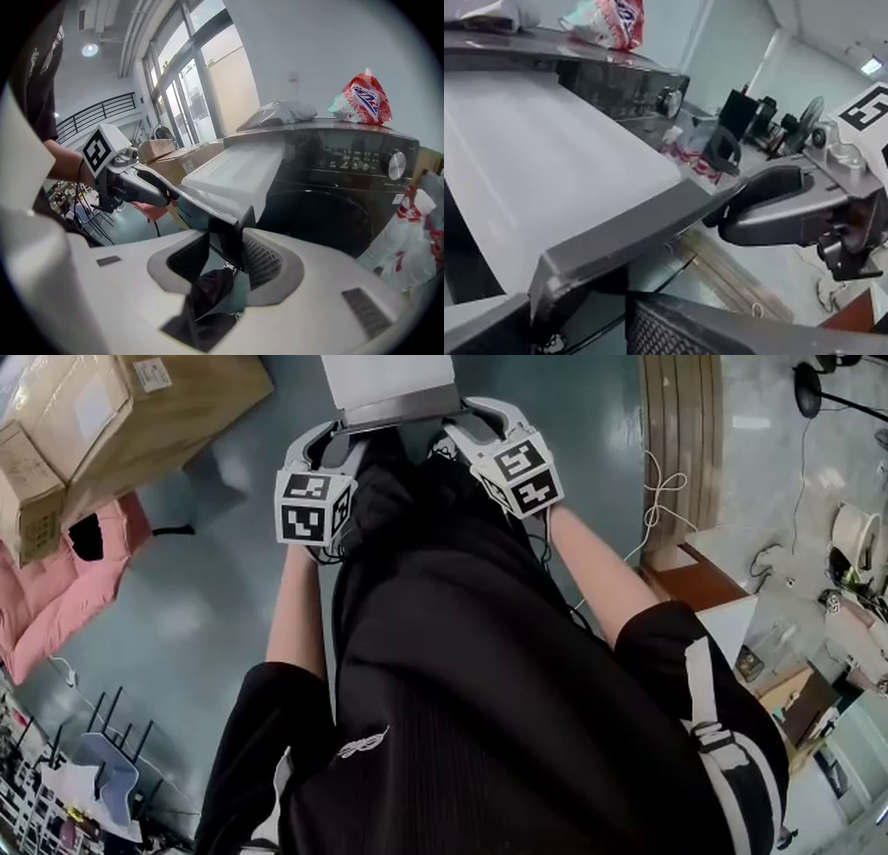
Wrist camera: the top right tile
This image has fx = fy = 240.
Question: What is the distance between point (739, 133) and point (766, 265), measured point to point (meters)?
Answer: roughly 1.63 metres

Question: 4 metres — is point (695, 33) closer than that to the camera?
Answer: yes

Question: Depth-wise, point (739, 133) or point (481, 7): which comes first?
Answer: point (481, 7)

Question: Give me the range from the camera to point (520, 245). Measure in meters.
Answer: roughly 0.10 metres

Question: point (768, 43) further from lens than point (766, 265)
Answer: yes

